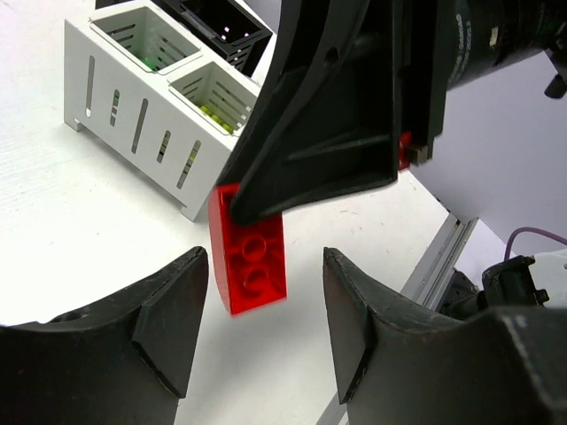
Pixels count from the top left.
- What's the depth to the black bin @ (221, 22)? A rough figure will do. Don't use digits.
- four hundred sixty-four millimetres
- What's the depth to the red brick @ (251, 255)? A rough figure will do. Don't use digits.
- one hundred sixty-nine millimetres
- What's the depth to point (488, 108)? A rough figure will do. Don't use digits.
- six hundred fifteen millimetres
- What's the depth to the white bin @ (133, 106)? A rough figure will do. Don't use digits.
- three hundred thirty-five millimetres
- What's the depth to point (345, 156)? A rough figure will do. Don't use digits.
- one hundred sixty-four millimetres
- What's the depth to point (123, 126)? A rough figure will do. Don't use digits.
- three hundred fifty-eight millimetres
